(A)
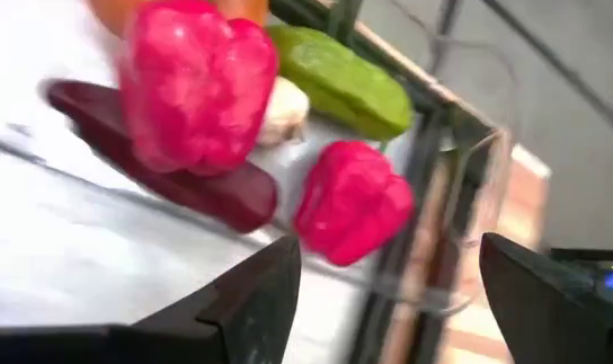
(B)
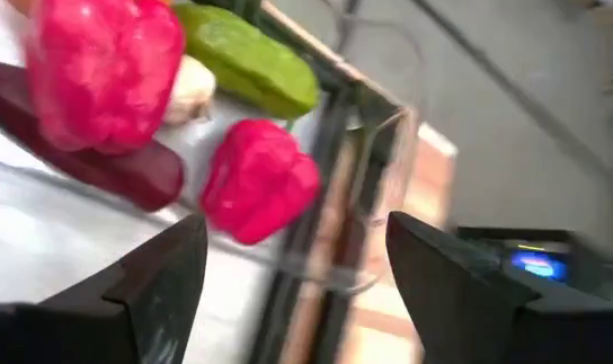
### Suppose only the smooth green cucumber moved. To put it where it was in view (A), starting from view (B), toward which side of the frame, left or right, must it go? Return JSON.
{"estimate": "right"}

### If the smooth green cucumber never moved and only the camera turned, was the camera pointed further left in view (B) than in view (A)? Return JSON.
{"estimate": "no"}

